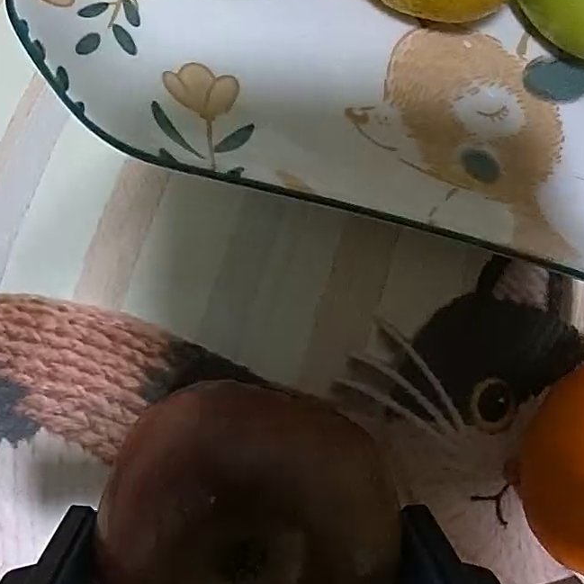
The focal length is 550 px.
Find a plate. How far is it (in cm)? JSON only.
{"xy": [283, 84], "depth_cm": 14.0}
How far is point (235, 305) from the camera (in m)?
0.145
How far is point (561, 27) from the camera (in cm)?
12.7
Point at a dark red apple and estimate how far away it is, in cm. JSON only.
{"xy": [248, 534], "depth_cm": 8.7}
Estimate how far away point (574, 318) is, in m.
0.154
